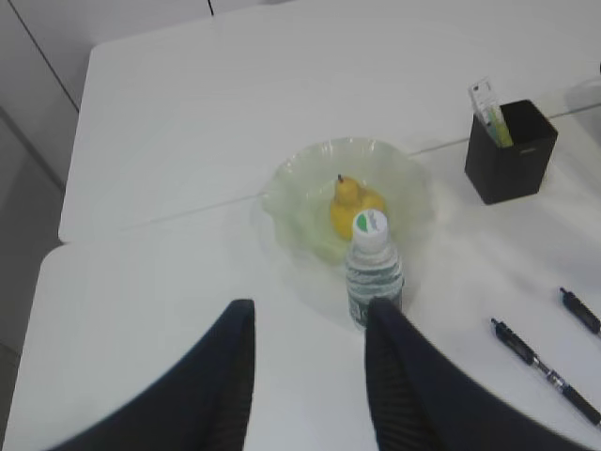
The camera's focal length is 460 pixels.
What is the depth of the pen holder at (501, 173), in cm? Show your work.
True size ≈ 11.9 cm
Opposite edges: (465, 161), (555, 140)
Size in the image = sqrt((555 - 465)^2 + (161 - 140)^2) = 92 px
Distance from the camera = focal length * true size / size in the image = 460 * 11.9 / 92 = 59.5 cm
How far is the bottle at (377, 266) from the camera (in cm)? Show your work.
True size ≈ 5.2 cm
Opposite edges: (346, 271), (400, 264)
Size in the image = sqrt((400 - 346)^2 + (271 - 264)^2) = 54 px
Distance from the camera = focal length * true size / size in the image = 460 * 5.2 / 54 = 44.3 cm
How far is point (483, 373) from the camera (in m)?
0.484
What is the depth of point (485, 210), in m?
0.618
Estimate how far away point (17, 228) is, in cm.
119.7
